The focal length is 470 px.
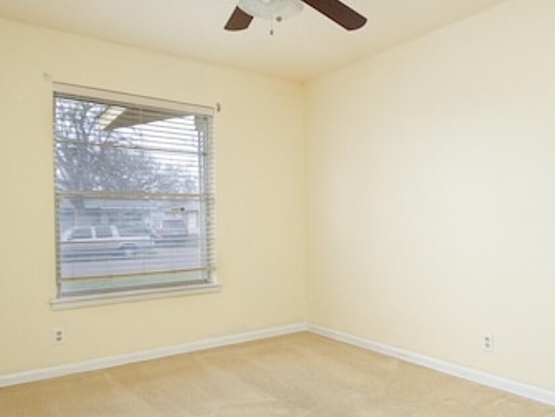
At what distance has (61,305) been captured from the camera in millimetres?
3928

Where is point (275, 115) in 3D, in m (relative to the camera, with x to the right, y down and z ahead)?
(0.01, -0.97, 4.98)

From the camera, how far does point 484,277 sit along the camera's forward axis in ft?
10.5

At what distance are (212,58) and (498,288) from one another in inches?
124

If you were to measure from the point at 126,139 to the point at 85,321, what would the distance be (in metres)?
1.53

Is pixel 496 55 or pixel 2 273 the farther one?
pixel 2 273

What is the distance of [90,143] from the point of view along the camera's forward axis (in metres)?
4.11

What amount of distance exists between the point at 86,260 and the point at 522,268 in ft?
11.0

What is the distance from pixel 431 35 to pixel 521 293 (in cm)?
209

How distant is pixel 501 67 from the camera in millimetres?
3095

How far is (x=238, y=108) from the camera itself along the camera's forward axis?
4.75 m

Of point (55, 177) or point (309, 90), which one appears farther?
point (309, 90)

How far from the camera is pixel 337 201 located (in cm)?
468

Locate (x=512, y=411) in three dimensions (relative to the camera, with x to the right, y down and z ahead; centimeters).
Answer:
(145, 125, 270)

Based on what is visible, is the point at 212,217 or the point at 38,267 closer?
the point at 38,267

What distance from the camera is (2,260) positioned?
12.3ft

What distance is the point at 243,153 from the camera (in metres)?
4.79

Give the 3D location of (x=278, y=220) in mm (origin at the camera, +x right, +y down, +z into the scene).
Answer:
(40, 132, 4986)

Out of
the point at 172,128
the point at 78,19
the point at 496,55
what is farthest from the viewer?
the point at 172,128

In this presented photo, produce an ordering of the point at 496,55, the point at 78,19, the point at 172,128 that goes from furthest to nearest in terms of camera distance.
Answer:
the point at 172,128
the point at 78,19
the point at 496,55

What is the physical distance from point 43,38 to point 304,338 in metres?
3.39

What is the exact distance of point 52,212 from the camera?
155 inches

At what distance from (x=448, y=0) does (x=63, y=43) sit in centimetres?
293
